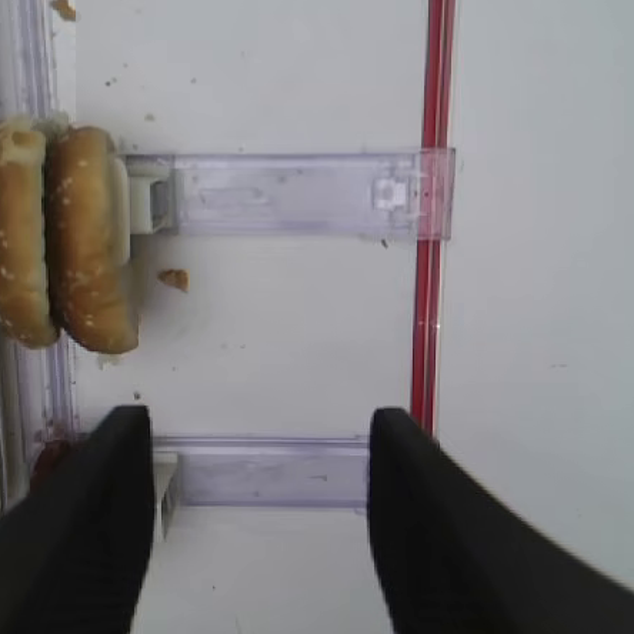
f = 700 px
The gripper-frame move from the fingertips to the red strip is 3 inches to the right, 3 inches up and 8 inches forward.
